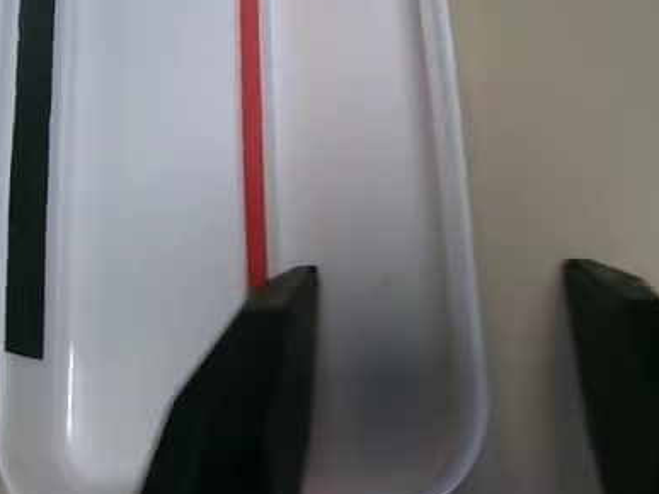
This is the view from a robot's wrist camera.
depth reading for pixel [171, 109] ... 14.1 cm.
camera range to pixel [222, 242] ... 13.2 cm.
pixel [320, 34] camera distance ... 13.7 cm.
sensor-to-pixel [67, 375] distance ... 13.4 cm.
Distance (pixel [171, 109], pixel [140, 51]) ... 1.6 cm.
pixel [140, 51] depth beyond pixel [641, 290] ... 5.3 cm.
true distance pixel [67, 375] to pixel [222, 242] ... 4.0 cm.
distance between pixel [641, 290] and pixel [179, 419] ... 6.5 cm.
